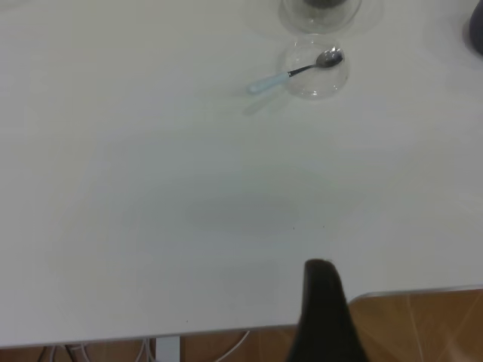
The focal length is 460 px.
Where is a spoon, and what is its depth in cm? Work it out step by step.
Pixel: (333, 56)
Endpoints: (250, 93), (342, 53)
Size in pixels = sqrt((342 - 250)^2 + (93 - 53)^2) = 100 px
Physical size ≈ 12.8 cm
Depth = focal length * physical size / size in pixels = 460 * 12.8 / 100 = 58.9 cm
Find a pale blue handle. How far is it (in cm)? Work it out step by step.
Pixel: (260, 86)
Endpoints: (248, 91), (288, 74)
Size in pixels = sqrt((288 - 248)^2 + (91 - 74)^2) = 43 px
Physical size ≈ 5.5 cm
Depth = focal length * physical size / size in pixels = 460 * 5.5 / 43 = 58.8 cm
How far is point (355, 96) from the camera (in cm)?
56.3
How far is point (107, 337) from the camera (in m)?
0.448
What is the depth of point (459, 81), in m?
0.570
